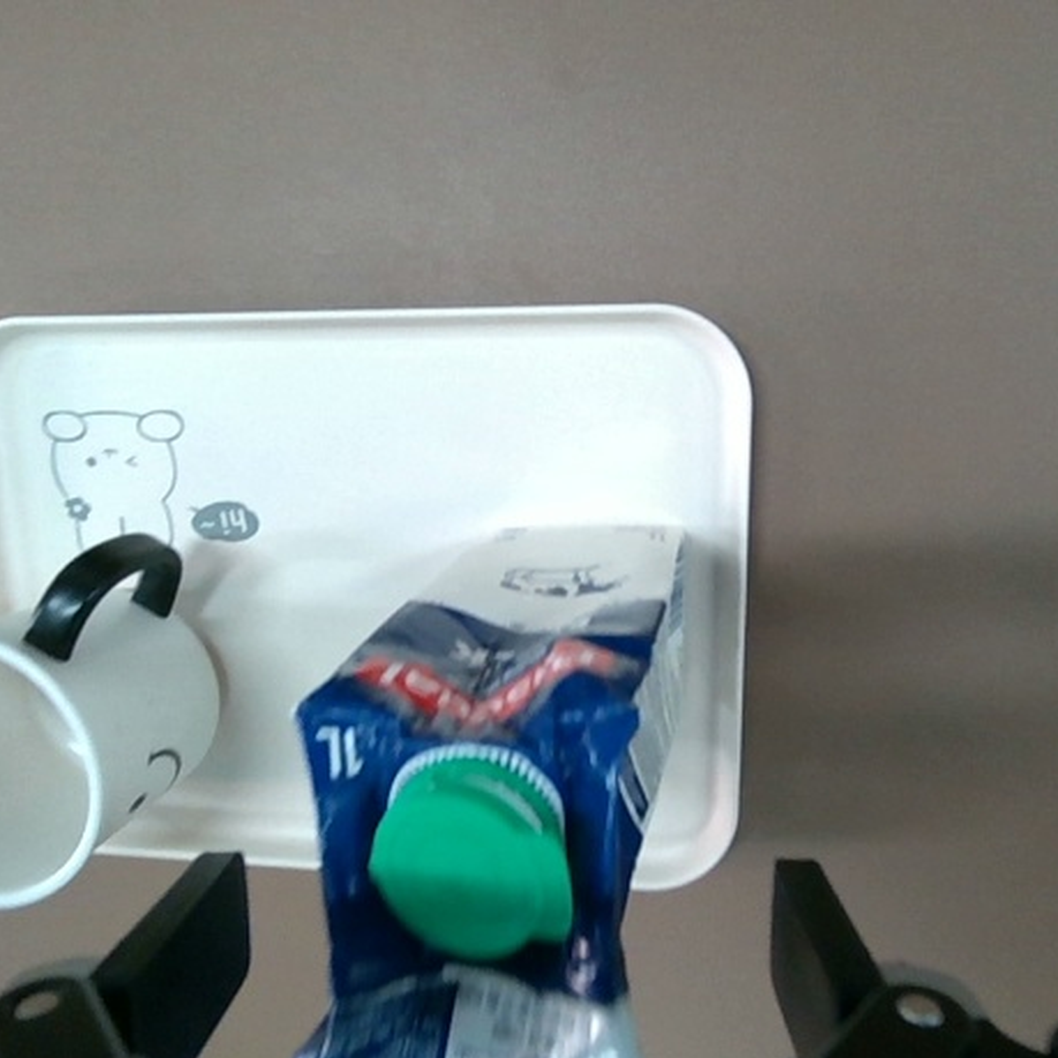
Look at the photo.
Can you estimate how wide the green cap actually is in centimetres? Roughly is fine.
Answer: 3 cm
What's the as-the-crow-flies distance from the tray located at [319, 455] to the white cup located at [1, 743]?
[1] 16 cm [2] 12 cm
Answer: [1]
